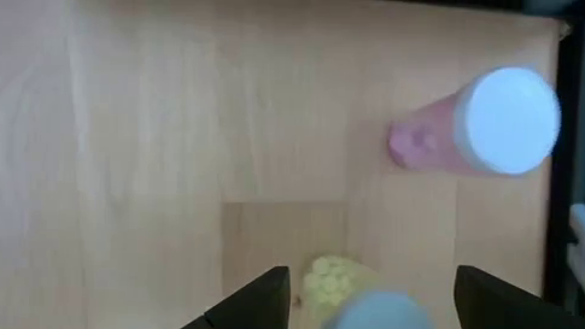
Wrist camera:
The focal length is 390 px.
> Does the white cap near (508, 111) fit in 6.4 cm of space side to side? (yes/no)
yes
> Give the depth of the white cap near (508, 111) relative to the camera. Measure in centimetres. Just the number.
9.4
